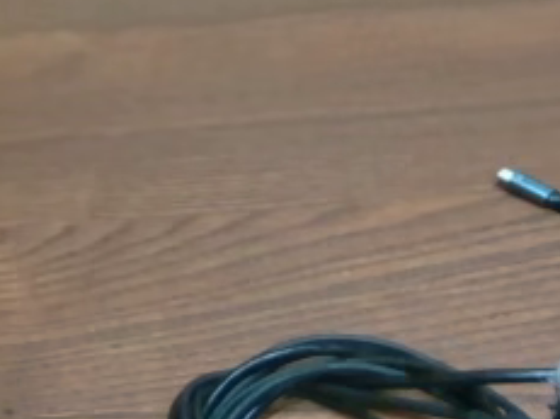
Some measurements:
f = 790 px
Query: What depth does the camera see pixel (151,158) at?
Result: Around 0.444m.
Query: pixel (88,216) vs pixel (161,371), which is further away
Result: Pixel (88,216) sits farther back.
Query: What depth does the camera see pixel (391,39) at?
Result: Around 0.569m.
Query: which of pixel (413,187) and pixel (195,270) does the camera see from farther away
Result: Pixel (413,187) is further away.
